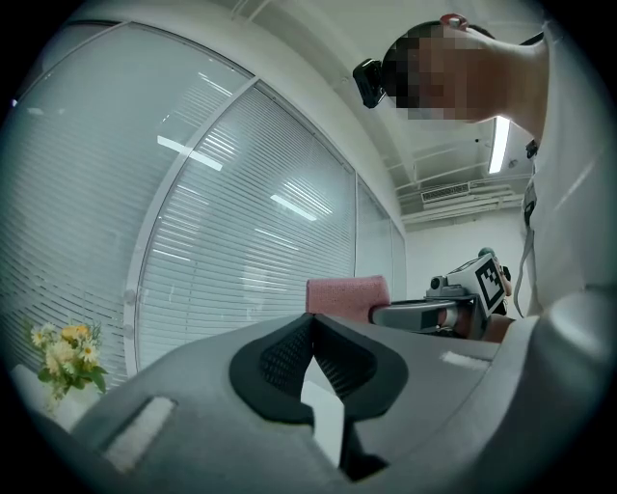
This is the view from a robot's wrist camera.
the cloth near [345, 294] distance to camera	0.170 m.
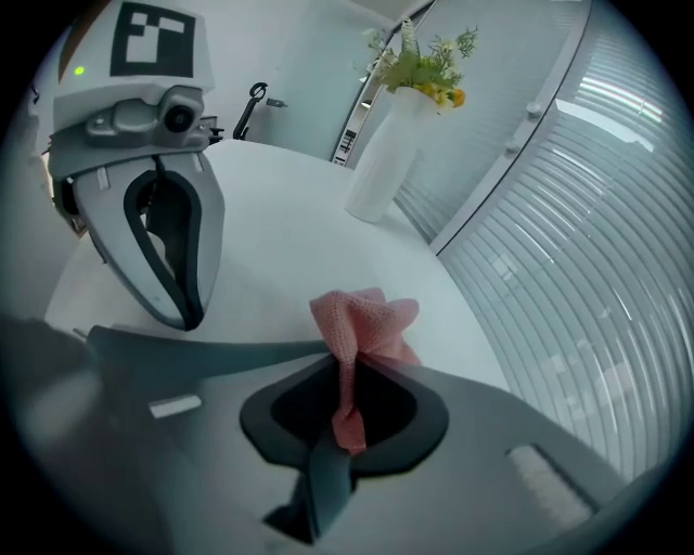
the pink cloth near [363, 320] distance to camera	0.103 m.
